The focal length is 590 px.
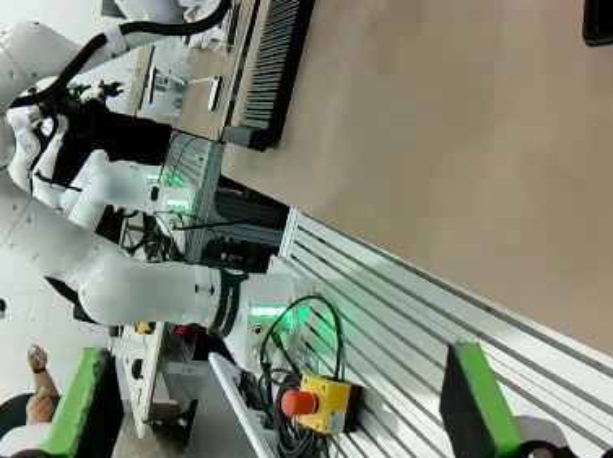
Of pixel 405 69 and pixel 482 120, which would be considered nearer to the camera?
pixel 482 120

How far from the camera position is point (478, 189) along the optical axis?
45.4cm

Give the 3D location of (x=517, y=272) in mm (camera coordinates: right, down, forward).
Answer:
(150, 32, 398)

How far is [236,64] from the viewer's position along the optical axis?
6.424 feet

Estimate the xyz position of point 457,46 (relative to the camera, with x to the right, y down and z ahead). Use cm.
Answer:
(14.1, -16.6, 51.0)

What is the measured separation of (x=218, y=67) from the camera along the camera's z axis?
2152 millimetres

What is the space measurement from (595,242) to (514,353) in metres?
0.266

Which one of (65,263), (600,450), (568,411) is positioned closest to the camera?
(600,450)

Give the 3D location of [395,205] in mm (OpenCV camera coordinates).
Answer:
(88, -22, 569)

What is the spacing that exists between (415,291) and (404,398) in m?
0.142

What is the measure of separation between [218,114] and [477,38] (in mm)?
1645

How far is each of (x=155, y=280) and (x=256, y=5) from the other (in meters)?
1.191

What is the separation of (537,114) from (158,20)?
76.1 centimetres

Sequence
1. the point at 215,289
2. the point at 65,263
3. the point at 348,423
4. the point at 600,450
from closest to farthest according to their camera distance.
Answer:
the point at 600,450, the point at 348,423, the point at 65,263, the point at 215,289

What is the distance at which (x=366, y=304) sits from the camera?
87.2cm

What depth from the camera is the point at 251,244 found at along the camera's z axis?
7.642ft

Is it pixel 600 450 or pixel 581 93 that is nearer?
pixel 581 93

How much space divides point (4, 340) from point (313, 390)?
4884 millimetres

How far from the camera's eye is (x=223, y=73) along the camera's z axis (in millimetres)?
2080

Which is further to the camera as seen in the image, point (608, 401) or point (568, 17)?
point (608, 401)

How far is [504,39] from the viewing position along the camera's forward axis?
1.471ft

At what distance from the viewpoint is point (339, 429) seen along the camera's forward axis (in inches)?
31.89

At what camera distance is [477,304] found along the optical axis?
25.52 inches
